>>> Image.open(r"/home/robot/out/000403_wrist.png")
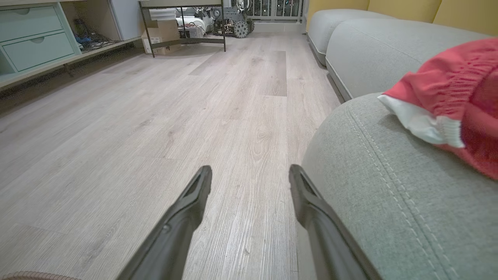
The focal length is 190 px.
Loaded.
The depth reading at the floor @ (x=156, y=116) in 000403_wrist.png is 95.5 cm.
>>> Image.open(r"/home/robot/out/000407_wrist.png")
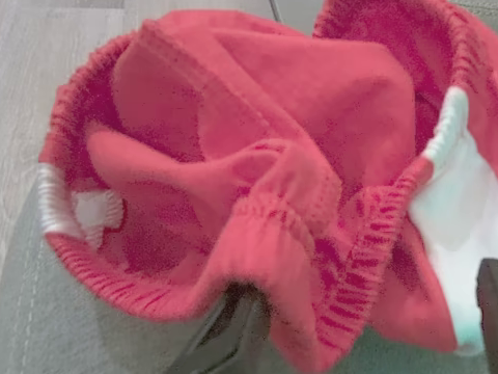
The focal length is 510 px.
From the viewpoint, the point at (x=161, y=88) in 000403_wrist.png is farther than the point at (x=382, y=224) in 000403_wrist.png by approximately 111.8 cm.
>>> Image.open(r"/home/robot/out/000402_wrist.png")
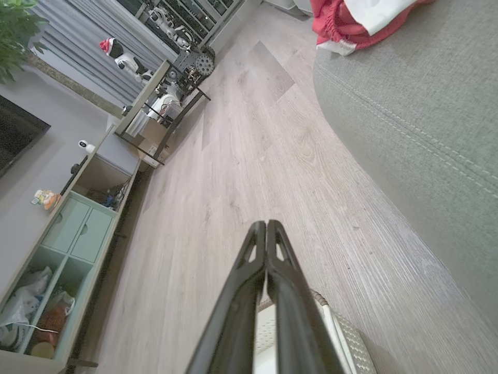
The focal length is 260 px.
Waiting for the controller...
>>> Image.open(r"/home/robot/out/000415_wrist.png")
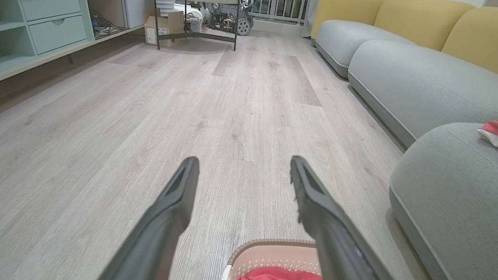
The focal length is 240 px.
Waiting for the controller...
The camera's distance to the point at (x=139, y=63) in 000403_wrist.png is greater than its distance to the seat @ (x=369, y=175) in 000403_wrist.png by 159.4 cm.
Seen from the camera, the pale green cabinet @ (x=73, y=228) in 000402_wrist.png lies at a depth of 160.8 cm.
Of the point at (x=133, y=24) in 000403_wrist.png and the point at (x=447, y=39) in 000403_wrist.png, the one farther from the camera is the point at (x=133, y=24) in 000403_wrist.png.
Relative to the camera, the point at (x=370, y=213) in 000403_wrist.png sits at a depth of 15.5 cm.
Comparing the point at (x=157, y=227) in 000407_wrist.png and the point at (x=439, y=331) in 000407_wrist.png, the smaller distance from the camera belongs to the point at (x=439, y=331) in 000407_wrist.png.
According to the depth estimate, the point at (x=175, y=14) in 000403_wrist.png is 203.7 cm from the camera.
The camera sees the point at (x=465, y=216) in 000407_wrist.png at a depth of 13.3 cm.
